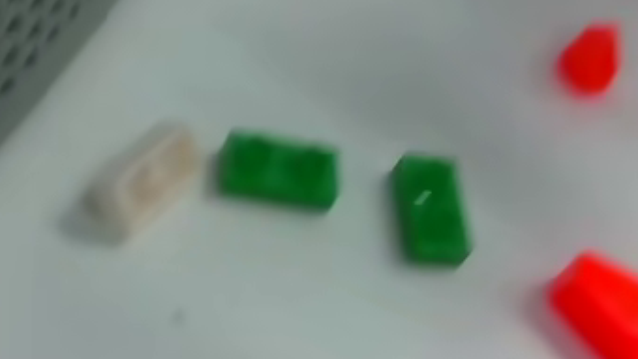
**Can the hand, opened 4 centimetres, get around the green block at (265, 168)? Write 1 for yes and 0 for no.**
1

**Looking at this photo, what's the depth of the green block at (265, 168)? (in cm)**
30.8 centimetres

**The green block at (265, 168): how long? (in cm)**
3.2 centimetres

